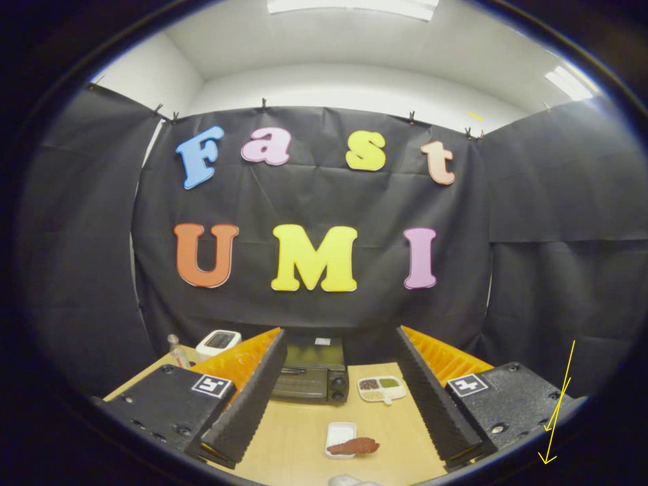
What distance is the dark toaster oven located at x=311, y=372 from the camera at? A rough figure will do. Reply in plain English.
The camera is 49 cm from the dark toaster oven located at x=311, y=372.

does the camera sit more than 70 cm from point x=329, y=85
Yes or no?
Yes.

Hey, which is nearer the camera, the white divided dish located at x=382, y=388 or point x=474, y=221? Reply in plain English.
The white divided dish located at x=382, y=388 is nearer.

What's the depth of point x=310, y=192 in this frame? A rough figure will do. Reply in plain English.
Approximately 89 cm.

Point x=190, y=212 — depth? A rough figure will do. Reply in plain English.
Roughly 82 cm from the viewpoint.

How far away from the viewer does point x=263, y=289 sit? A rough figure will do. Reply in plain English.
Roughly 85 cm.

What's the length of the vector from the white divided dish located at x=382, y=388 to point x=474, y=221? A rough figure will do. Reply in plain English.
About 98 cm apart.

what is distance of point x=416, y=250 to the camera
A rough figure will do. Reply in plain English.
The depth is 89 cm.

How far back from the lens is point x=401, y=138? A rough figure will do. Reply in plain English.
Maybe 93 cm.

